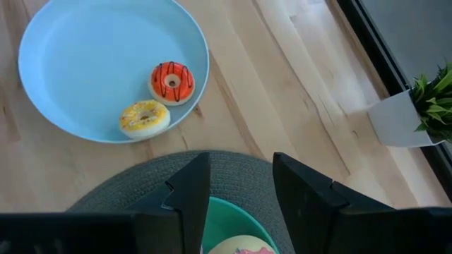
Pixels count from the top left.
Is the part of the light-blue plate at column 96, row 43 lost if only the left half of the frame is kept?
no
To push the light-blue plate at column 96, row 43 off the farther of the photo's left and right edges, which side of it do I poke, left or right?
left
